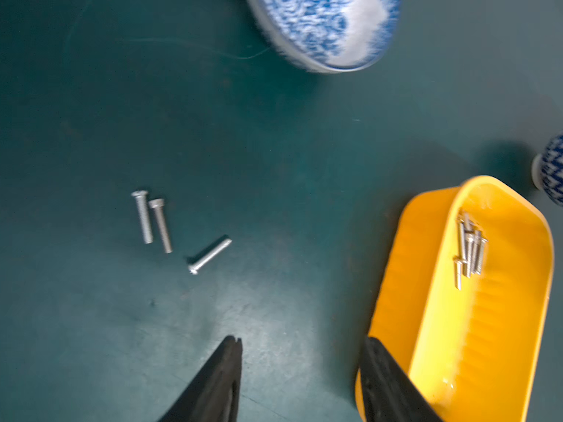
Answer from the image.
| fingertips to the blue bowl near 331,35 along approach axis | 17.7 centimetres. |
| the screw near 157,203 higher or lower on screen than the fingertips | Higher. |
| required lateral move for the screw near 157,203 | Left. |
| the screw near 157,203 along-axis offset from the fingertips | 8.6 centimetres. |
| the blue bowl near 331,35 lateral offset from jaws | Right by 2.4 centimetres. |
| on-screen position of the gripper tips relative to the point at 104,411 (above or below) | Above. |
